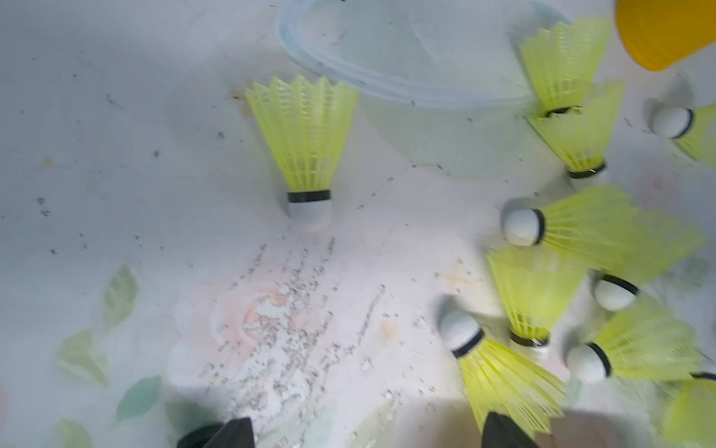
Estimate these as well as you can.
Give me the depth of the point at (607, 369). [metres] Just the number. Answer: 0.240
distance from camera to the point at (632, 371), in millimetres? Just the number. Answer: 245
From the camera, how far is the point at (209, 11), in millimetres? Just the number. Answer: 215
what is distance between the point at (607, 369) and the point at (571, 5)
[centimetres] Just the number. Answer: 30.9
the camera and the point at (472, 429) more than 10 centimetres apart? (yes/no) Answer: Yes.
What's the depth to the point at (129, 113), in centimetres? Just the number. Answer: 19.6
